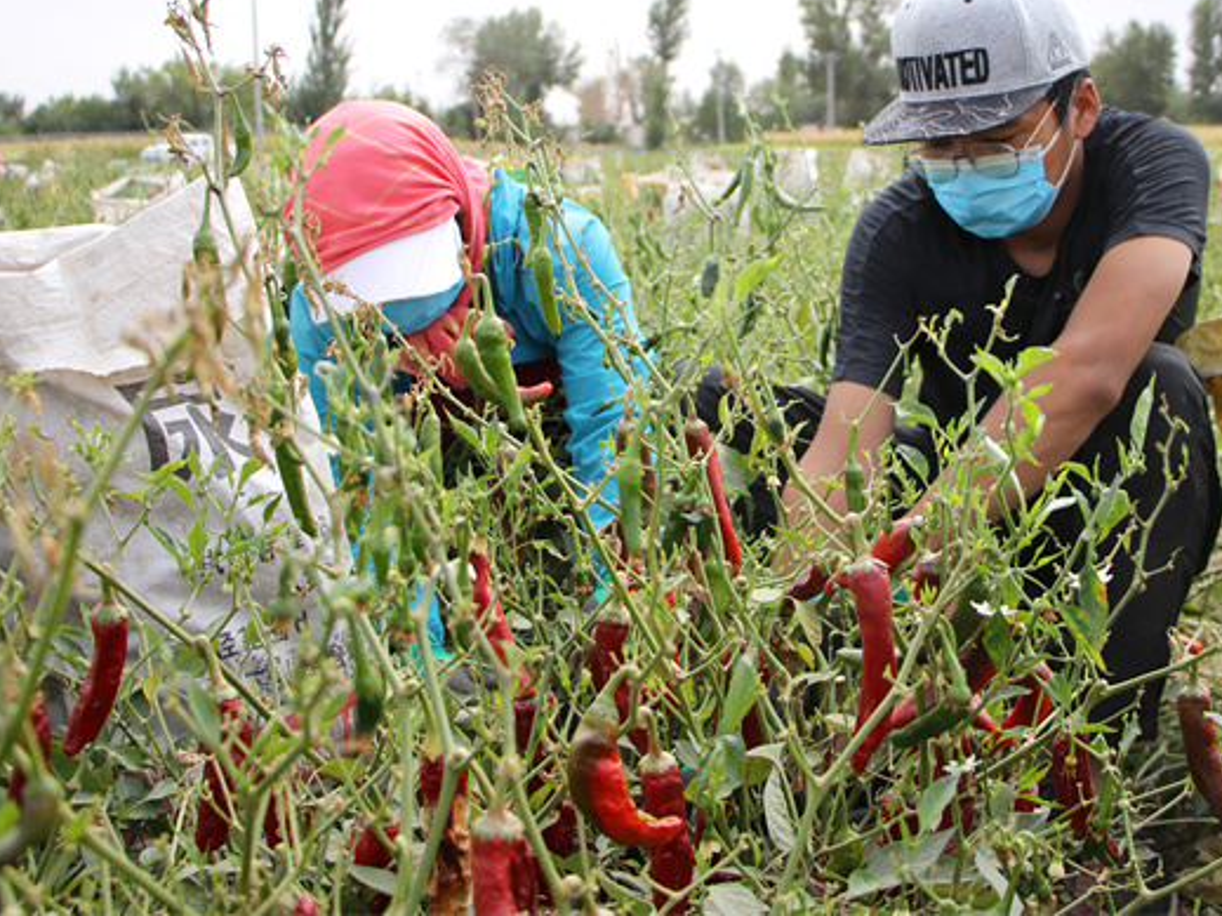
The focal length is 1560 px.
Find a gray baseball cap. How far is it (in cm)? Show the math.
Position in the image: (975, 57)
Opposite edges: (862, 130), (1063, 3)
Size in the image = √((1063 - 862)² + (130 - 3)²) = 238 px
Actual size ≈ 27.1 cm
Distance from the camera = focal length × actual size / size in the image = 1560 × 27.1 / 238 = 177.6 cm
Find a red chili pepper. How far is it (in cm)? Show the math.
Position in the image: (872, 651)
Opposite edges: (862, 771), (874, 559)
Size in the image = √((874 - 862)² + (771 - 559)²) = 212 px
Actual size ≈ 13.1 cm
Distance from the camera = focal length × actual size / size in the image = 1560 × 13.1 / 212 = 96.4 cm
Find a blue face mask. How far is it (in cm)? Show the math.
Position in the image: (1001, 196)
Opposite edges: (947, 213), (1070, 175)
Size in the image = √((1070 - 947)² + (213 - 175)²) = 129 px
Actual size ≈ 14.9 cm
Distance from the camera = focal length × actual size / size in the image = 1560 × 14.9 / 129 = 180.2 cm
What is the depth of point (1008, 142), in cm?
178.1
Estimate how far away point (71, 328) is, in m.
1.544
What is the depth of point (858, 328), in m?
1.885
